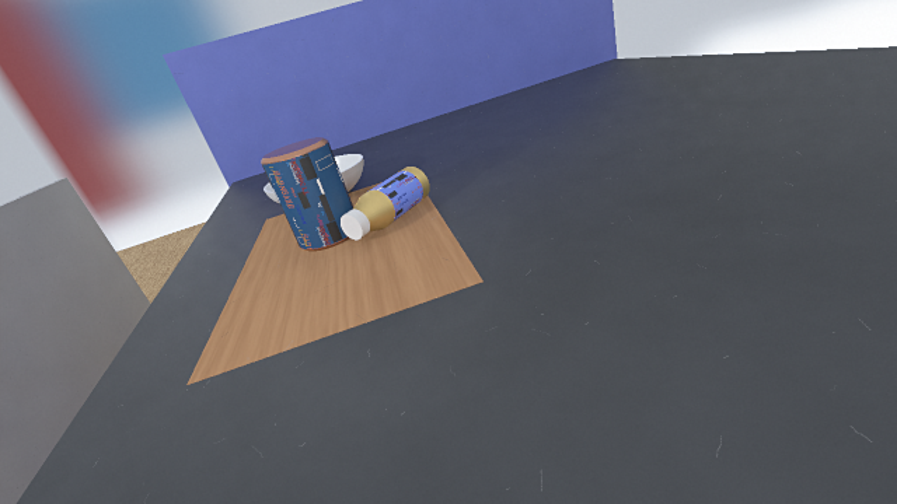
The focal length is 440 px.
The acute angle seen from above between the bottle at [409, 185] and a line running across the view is 59°.
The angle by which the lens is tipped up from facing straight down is 64°.
